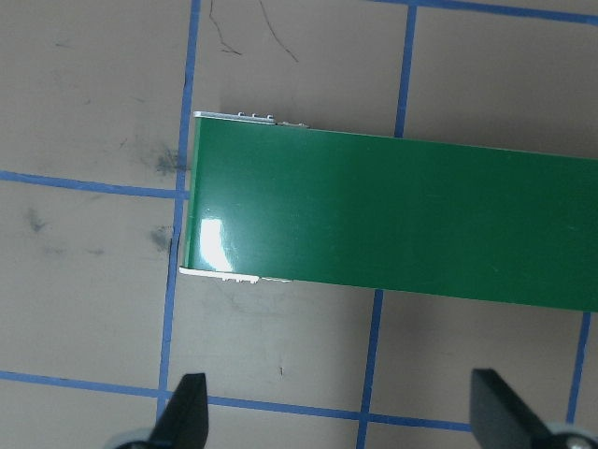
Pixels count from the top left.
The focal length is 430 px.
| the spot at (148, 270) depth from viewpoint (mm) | 505 |
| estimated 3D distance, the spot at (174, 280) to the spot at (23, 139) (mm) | 238 |
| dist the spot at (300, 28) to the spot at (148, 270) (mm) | 328 |
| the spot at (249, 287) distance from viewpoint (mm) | 504 |
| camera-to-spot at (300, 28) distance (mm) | 486 |
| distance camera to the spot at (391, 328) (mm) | 503 |
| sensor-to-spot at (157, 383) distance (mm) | 513 |
